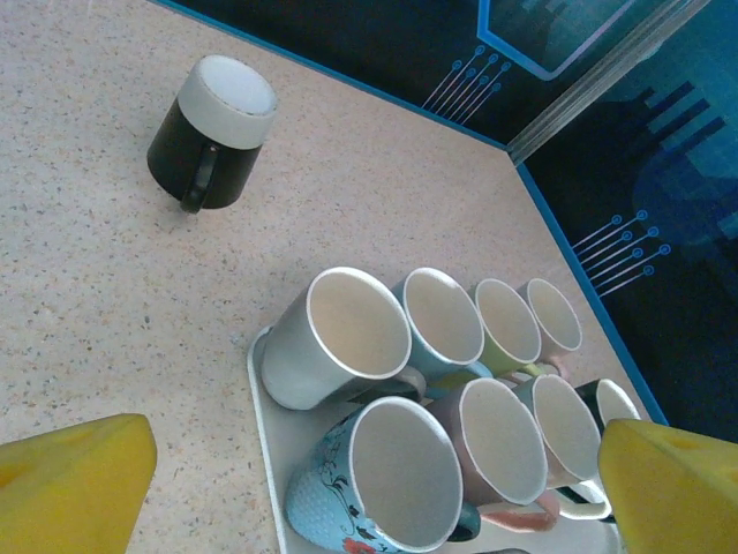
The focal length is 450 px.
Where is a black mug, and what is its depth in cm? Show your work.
Pixel: (211, 135)
Opposite edges: (180, 200), (247, 66)
Apparent span = sqrt((247 - 180)^2 + (200 - 66)^2) = 150 px
Actual span ≈ 12.4 cm
Distance from the camera = focal length * actual span / apparent span = 450 * 12.4 / 150 = 37.2 cm
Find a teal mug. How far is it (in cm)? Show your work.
Pixel: (377, 487)
Opposite edges: (289, 519), (455, 457)
Apparent span = sqrt((455 - 289)^2 + (519 - 457)^2) = 177 px
Actual span ≈ 11.3 cm
Distance from the camera = focal length * actual span / apparent span = 450 * 11.3 / 177 = 28.7 cm
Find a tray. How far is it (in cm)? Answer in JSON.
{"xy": [288, 433], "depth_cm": 32.9}
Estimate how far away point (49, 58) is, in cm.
38.5
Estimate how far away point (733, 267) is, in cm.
68.0
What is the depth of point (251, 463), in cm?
30.7
